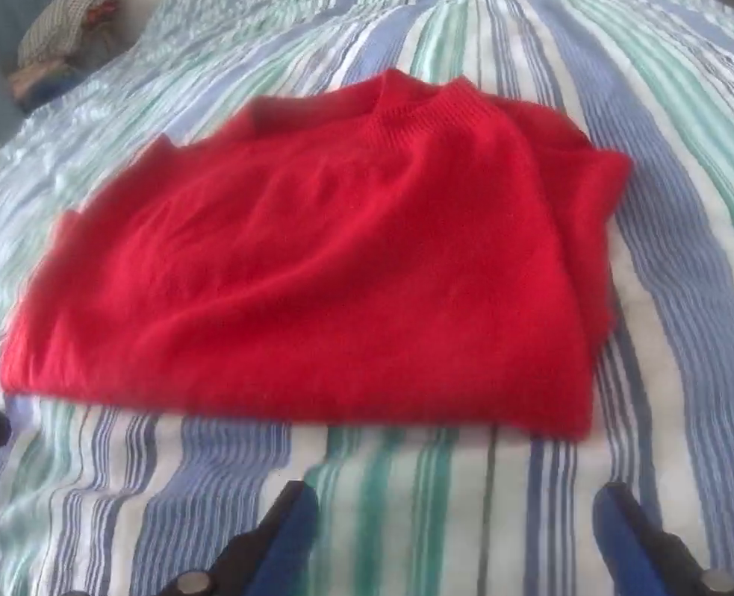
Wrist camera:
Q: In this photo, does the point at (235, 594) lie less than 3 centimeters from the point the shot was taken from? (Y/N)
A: N
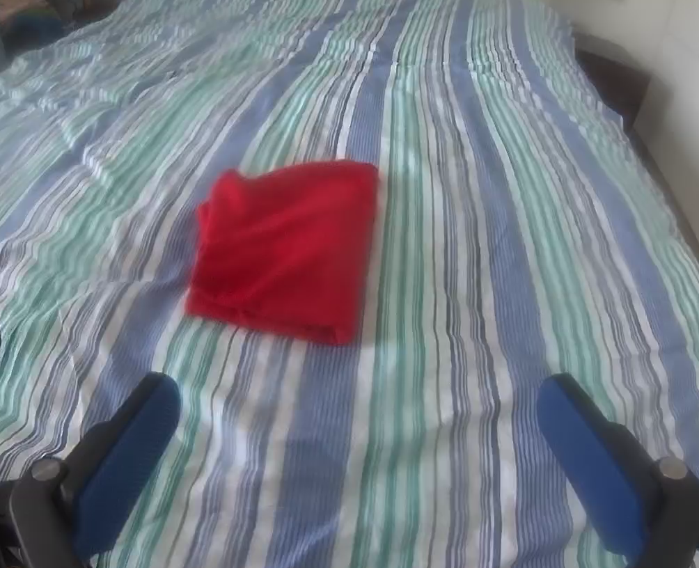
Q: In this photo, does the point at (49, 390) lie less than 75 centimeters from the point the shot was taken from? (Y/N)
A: Y
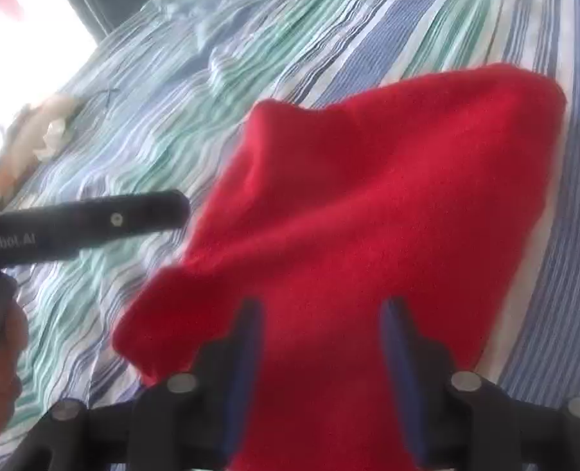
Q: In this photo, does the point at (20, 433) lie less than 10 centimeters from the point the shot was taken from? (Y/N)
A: N
